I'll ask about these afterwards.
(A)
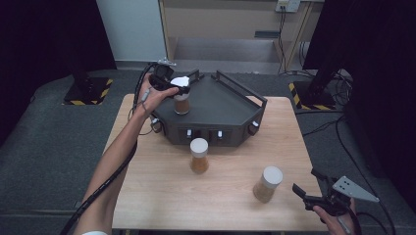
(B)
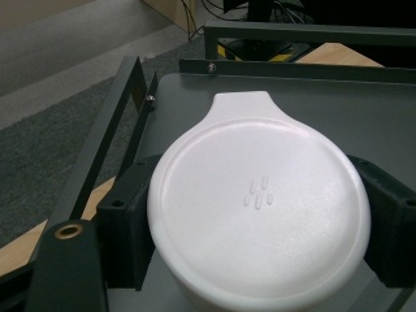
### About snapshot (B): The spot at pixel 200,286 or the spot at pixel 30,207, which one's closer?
The spot at pixel 200,286.

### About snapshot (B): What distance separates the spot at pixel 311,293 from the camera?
6.7 cm.

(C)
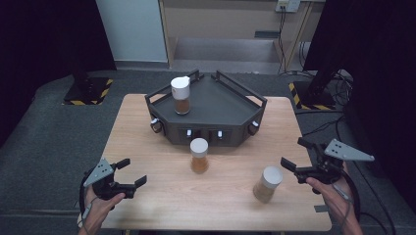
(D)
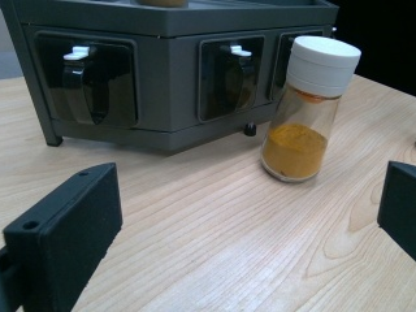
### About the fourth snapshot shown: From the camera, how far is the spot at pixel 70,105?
24.8 cm.

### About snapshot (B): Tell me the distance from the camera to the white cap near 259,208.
8.0 cm.

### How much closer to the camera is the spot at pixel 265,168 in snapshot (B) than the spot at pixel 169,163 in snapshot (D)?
23.0 cm.

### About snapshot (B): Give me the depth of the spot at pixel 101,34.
191.5 cm.

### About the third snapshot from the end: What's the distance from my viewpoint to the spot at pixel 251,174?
8.7 cm.

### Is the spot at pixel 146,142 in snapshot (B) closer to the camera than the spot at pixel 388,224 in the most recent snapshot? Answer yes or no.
No.

